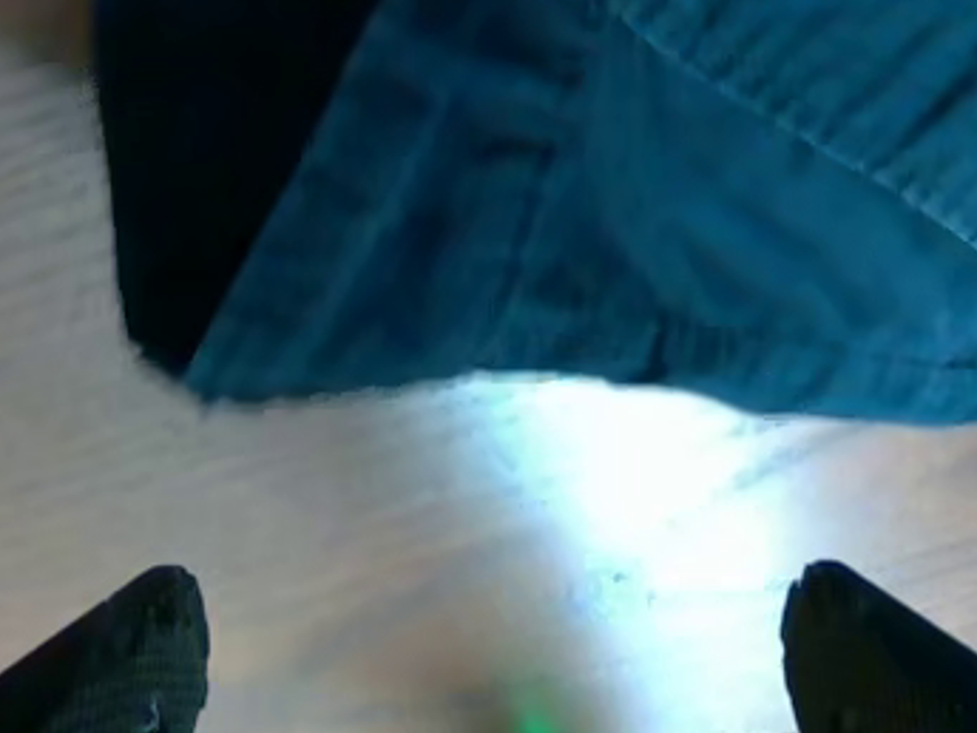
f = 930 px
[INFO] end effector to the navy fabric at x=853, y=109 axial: 73 mm
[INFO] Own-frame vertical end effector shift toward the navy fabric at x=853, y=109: Up
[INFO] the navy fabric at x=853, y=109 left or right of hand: Right
